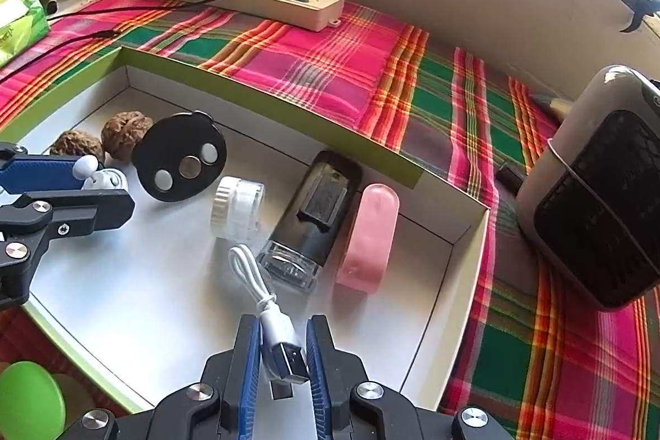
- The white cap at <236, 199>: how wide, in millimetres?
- 19 millimetres
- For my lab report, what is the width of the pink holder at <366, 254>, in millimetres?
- 18 millimetres
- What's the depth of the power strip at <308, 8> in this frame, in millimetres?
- 271 millimetres
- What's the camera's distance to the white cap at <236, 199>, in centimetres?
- 13.6 centimetres
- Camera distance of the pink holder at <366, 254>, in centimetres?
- 13.4 centimetres
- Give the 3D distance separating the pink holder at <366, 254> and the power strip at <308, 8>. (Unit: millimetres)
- 264 millimetres
